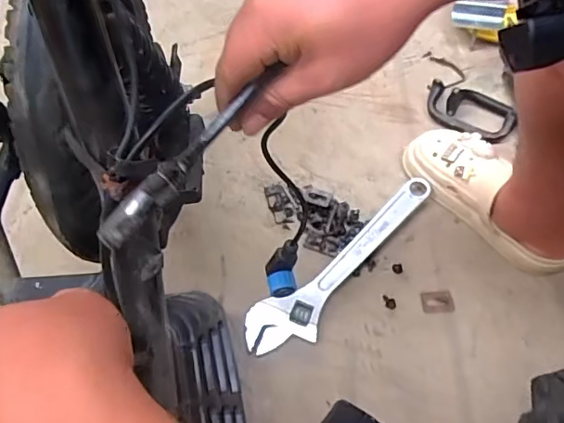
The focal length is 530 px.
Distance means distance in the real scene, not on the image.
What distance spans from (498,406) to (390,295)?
18.3 centimetres

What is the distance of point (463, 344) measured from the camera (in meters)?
0.733

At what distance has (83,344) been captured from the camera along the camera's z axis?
0.211 meters

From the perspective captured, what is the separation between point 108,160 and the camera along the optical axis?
0.950ft

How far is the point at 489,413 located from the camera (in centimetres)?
68.9

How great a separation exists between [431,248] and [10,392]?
685 mm

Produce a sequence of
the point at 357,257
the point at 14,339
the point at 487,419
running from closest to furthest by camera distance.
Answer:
the point at 14,339, the point at 487,419, the point at 357,257

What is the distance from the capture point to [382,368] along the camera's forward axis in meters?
0.726

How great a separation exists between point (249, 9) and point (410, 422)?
587 millimetres

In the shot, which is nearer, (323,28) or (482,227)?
(323,28)

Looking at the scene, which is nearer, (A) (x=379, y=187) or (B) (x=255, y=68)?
(B) (x=255, y=68)

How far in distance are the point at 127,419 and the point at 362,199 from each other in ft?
2.225

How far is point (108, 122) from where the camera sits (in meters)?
0.284

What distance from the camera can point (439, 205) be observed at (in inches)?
32.45

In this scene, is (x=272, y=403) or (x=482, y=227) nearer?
(x=272, y=403)

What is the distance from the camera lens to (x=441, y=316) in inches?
29.52

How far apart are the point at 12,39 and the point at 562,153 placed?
0.521m

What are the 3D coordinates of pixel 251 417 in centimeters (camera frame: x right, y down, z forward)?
(-4.0, 26.3, 70.1)

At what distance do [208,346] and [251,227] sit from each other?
28.8cm

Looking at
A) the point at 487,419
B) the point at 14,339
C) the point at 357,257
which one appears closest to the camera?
the point at 14,339

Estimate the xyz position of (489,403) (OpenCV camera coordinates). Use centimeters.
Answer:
(25.7, 23.7, 69.7)

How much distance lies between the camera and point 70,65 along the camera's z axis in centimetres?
25.8

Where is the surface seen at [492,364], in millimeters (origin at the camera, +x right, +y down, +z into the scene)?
(272, 197, 724)
